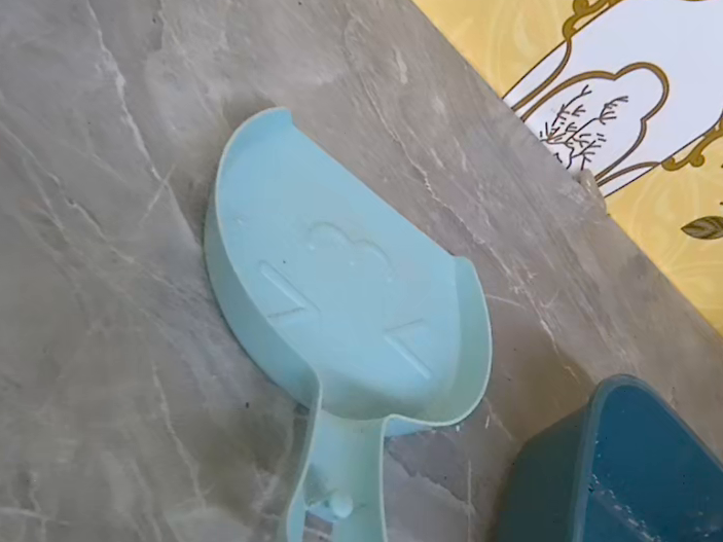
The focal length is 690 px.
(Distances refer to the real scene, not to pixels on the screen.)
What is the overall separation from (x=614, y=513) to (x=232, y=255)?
0.253m

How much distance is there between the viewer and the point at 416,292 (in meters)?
0.350

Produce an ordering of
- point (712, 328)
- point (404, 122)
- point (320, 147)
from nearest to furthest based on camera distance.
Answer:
point (320, 147) → point (404, 122) → point (712, 328)

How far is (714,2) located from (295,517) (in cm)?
43.8

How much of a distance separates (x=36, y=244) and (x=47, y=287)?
0.047 ft

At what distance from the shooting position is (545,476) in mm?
289

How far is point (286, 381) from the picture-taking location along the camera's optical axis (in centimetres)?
27.0

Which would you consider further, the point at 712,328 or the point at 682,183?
the point at 712,328

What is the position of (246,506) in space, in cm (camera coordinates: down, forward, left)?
(7.8, 24.6, 3.9)

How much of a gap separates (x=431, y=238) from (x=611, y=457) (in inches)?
5.93

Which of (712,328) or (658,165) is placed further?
(712,328)

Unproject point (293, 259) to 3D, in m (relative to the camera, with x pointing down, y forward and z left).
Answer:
(-0.003, 0.310, 0.026)

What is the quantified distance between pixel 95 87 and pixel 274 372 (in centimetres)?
12.0

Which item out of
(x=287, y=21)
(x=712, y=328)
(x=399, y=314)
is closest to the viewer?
(x=399, y=314)

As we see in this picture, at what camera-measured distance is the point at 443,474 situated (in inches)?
12.16

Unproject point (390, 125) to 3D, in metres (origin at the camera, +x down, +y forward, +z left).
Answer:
(-0.075, 0.404, -0.020)

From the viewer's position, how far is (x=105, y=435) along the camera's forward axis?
23.0 cm

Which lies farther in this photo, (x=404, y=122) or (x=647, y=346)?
(x=647, y=346)

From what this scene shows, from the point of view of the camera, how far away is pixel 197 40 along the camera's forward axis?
0.337 metres

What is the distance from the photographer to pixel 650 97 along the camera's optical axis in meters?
0.514

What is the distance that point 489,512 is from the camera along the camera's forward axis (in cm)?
31.6

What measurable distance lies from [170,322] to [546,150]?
0.350m

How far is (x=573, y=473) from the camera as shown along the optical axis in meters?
0.268
